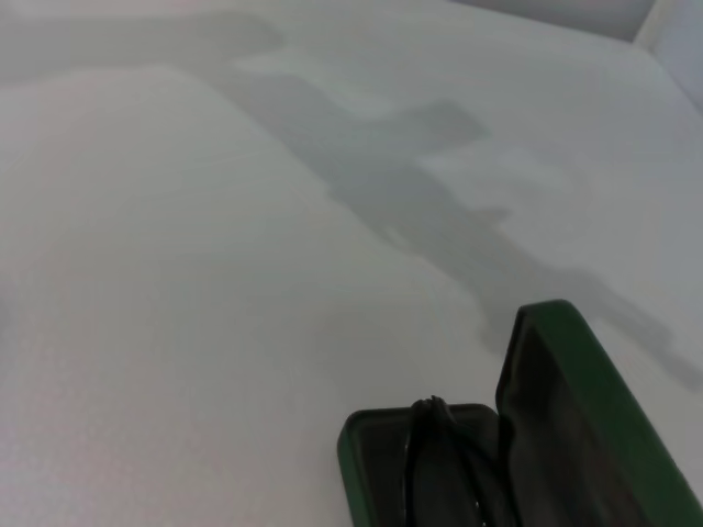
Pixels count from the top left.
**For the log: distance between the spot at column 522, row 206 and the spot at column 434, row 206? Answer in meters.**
Estimated: 0.060 meters.

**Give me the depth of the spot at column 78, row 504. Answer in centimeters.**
The depth is 21.6 centimeters.

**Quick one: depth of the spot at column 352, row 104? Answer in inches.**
Looks like 16.8 inches.

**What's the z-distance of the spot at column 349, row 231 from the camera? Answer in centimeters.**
34.2 centimeters from the camera.

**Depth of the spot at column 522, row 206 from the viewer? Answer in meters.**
I'd say 0.399 meters.

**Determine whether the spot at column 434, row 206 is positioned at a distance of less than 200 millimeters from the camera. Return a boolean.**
False

